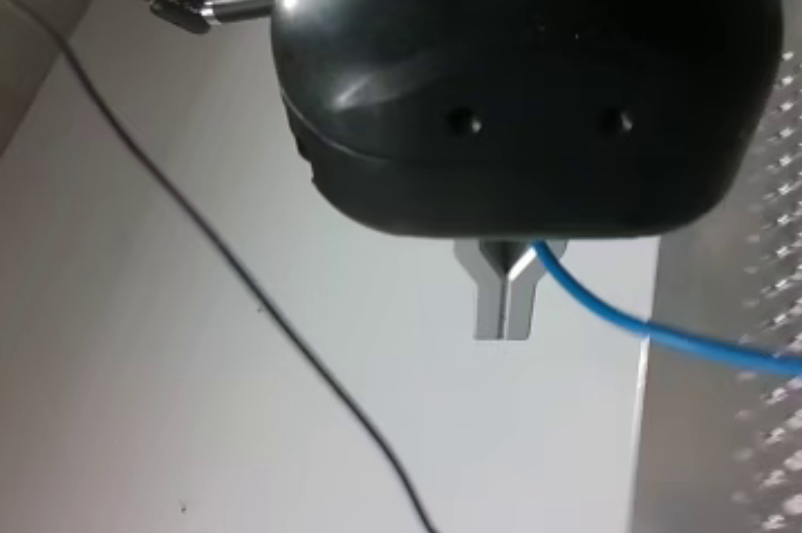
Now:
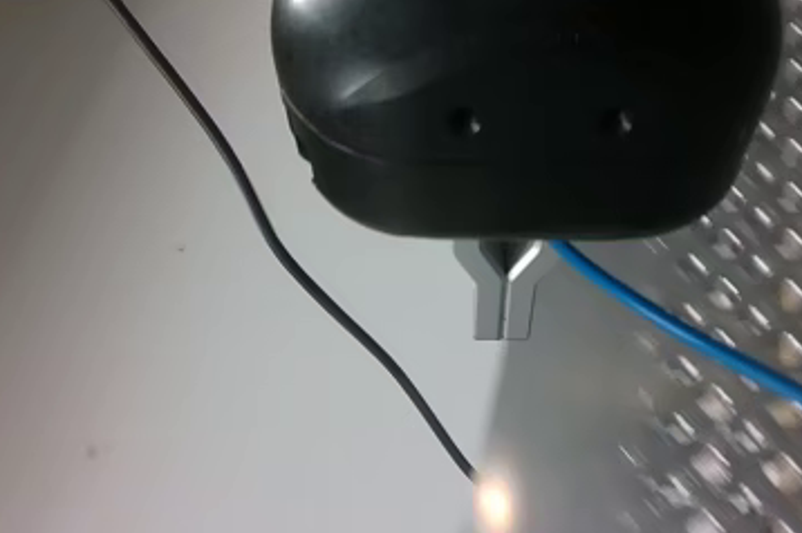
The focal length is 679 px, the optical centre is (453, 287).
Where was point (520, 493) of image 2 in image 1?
out of view
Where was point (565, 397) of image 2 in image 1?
out of view
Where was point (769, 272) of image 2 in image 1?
out of view
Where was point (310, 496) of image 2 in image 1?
out of view
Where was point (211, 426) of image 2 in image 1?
out of view
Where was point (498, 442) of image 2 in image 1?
out of view
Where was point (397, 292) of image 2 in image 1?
out of view
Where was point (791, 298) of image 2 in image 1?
out of view
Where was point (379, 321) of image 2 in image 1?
out of view
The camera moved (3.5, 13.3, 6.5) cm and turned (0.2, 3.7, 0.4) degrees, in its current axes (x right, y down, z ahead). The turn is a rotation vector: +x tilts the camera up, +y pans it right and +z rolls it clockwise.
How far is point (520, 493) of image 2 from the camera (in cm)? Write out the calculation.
Match in image 1: out of view, so can't triangulate
Depth ~ 22.0 cm
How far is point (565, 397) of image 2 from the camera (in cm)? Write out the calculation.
Match in image 1: out of view, so can't triangulate
Depth ~ 23.0 cm
